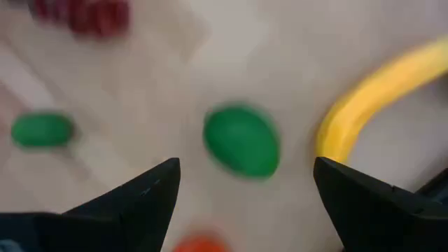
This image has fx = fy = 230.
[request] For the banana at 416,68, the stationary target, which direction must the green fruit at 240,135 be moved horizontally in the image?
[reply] Right
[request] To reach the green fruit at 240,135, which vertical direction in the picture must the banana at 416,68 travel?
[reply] Down
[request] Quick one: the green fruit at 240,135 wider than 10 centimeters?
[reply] No
